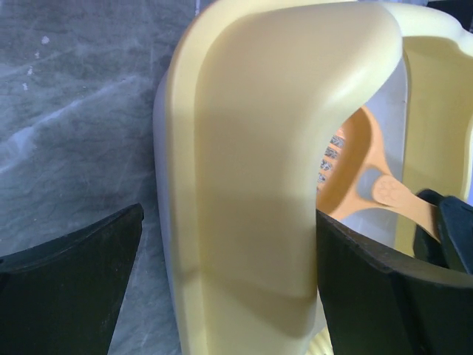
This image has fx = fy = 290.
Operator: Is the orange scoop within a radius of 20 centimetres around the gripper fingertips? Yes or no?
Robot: yes
